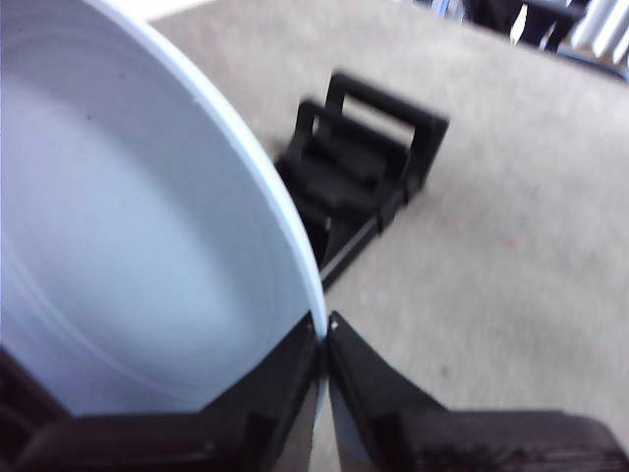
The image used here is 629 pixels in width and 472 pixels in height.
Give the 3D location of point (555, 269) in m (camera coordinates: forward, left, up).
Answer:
(0.388, -0.202, -0.029)

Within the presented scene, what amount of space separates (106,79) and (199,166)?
1.42 inches

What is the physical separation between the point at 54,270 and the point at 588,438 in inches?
7.00

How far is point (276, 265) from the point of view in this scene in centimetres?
13.6

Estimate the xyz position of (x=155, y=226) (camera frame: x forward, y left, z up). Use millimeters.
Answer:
(147, 55, 3)

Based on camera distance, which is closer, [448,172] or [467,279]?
[467,279]

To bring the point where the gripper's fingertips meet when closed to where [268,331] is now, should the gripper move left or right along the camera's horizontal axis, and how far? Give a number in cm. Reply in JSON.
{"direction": "left", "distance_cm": 1.9}

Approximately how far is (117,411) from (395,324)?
0.198 meters

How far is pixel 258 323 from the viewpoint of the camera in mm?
150

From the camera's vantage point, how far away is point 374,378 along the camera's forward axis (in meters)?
0.091

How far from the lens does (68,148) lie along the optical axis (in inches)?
5.70

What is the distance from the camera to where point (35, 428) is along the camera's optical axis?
224 millimetres

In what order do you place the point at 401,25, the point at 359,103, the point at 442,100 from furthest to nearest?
1. the point at 401,25
2. the point at 442,100
3. the point at 359,103

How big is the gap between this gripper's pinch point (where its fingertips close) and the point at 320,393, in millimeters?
14

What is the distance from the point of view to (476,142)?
50.8 centimetres

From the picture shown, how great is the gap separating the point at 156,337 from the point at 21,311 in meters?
0.062

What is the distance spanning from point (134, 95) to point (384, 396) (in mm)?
106

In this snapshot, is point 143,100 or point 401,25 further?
point 401,25

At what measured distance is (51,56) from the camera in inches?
5.21

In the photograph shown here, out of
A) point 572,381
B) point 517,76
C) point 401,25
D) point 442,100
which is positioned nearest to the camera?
point 572,381

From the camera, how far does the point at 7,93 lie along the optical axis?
142 millimetres

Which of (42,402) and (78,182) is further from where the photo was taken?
(42,402)

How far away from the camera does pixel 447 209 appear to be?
16.62 inches

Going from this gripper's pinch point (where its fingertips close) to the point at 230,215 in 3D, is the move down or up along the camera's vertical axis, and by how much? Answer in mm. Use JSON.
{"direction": "up", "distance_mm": 36}

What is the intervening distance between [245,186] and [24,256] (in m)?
0.104

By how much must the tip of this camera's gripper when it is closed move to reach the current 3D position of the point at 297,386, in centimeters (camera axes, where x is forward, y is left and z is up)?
(-3.3, 0.6, -0.1)

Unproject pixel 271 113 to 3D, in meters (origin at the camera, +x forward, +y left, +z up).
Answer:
(0.487, 0.055, 0.135)
